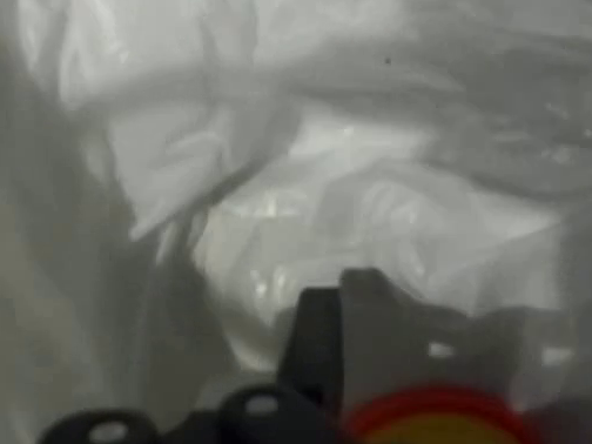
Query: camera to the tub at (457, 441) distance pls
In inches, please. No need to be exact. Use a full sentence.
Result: The camera sees the tub at (457, 441) at a depth of 6 in.
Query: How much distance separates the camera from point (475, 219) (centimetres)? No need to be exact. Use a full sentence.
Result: In this image, the depth of point (475, 219) is roughly 17 cm.
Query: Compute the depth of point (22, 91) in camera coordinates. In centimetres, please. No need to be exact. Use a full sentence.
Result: In camera coordinates, point (22, 91) has a depth of 16 cm.
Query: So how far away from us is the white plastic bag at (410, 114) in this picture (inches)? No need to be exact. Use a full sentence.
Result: Seen from the camera, the white plastic bag at (410, 114) lies at a depth of 6 in.
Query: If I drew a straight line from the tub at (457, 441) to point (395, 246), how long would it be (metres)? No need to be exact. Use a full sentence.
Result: The tub at (457, 441) and point (395, 246) are 0.04 m apart.
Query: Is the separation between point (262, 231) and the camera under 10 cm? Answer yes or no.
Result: no
